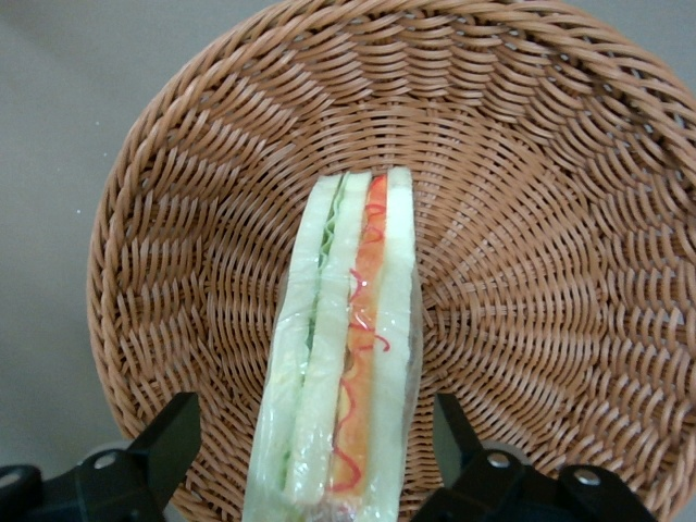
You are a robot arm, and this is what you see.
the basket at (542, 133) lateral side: right
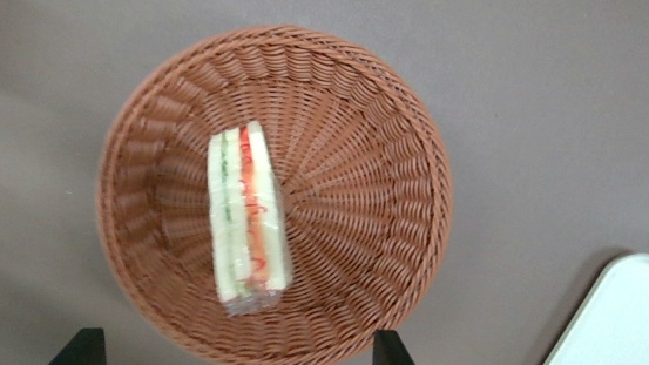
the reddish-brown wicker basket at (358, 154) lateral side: right
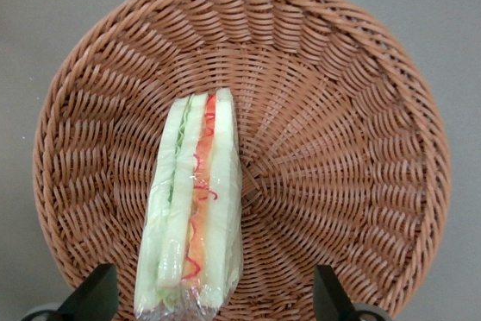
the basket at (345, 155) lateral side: right
